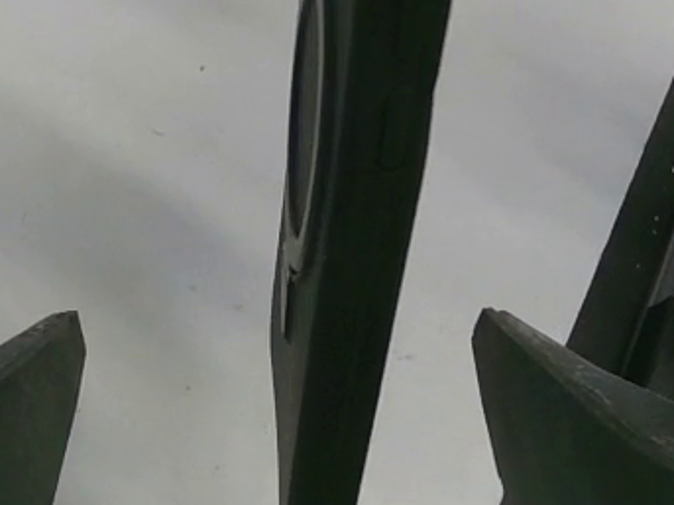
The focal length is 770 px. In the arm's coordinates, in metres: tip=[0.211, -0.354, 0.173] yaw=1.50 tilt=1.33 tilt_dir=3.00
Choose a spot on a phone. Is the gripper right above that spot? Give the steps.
Phone: pixel (358, 236)
Spot straight below the gripper: (276, 313)
Error right in the image ≈ 0.000 m
Error up in the image ≈ -0.004 m
Image right, in the arm's axes = (cos(yaw), sin(yaw)) = (cos(1.50), sin(1.50)) = (0.071, 0.997)
Image up, in the arm's axes = (-sin(yaw), cos(yaw)) = (-0.997, 0.071)
Move = error right × image right + error up × image up = 0.000 × (0.071, 0.997) + (-0.004) × (-0.997, 0.071) = (0.004, 0.000) m
New position = tip + move = (0.211, -0.354) + (0.004, 0.000) = (0.215, -0.354) m
Length of the move = √(0.004² + 0.000²) = 0.004 m
Lined up (within 0.02 m)? 0.004 < 0.02, so yes
